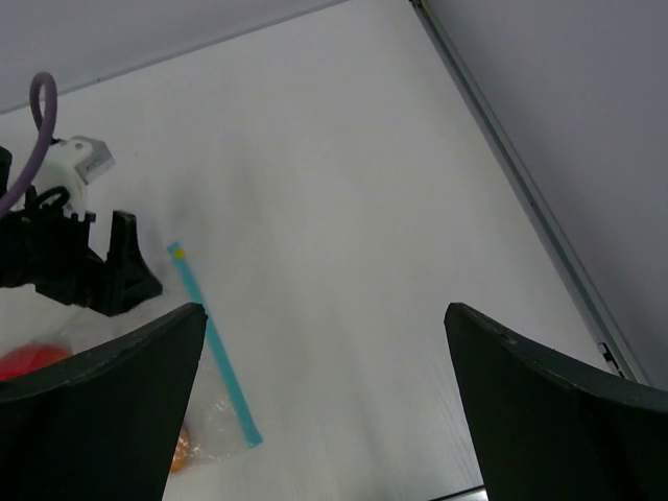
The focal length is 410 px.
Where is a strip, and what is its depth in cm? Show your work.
Pixel: (214, 344)
Opposite edges: (173, 243), (255, 445)
Size in pixels = √((255 - 173)² + (445 - 243)²) = 218 px
Real size ≈ 26.7 cm
Depth = focal length · real size / size in pixels = 410 · 26.7 / 218 = 50.2 cm
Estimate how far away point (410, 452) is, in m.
0.398
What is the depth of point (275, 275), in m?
0.491
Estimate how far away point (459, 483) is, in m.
0.382
